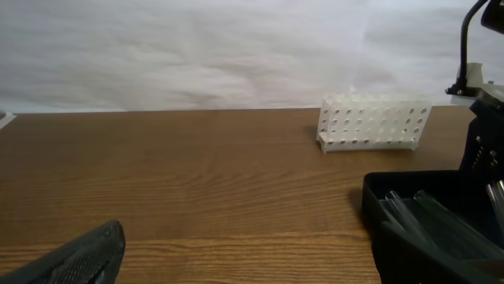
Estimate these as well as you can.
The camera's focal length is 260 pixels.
Operator: What's the real length of the white perforated plastic rack, longest dimension?
Robot: 19.1 centimeters
Operator: How wide should I open the fingers to get around the white perforated plastic rack?
Robot: 9.9 centimeters
Operator: Compute the depth of the white perforated plastic rack in camera coordinates.
Robot: 45.0 centimeters
